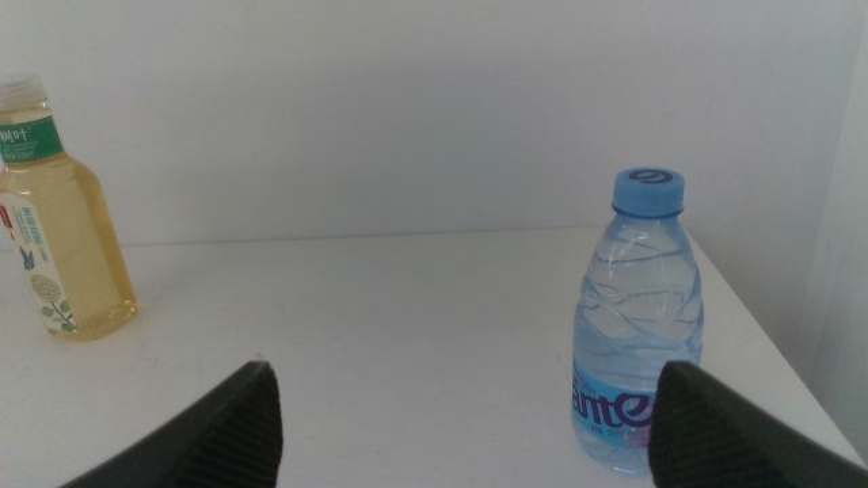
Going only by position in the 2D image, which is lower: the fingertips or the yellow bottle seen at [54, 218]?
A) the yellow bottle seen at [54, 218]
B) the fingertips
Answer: B
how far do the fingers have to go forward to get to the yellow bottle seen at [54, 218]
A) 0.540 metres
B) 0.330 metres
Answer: B
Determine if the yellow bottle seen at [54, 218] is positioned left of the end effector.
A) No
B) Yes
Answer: B
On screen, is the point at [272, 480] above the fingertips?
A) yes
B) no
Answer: B
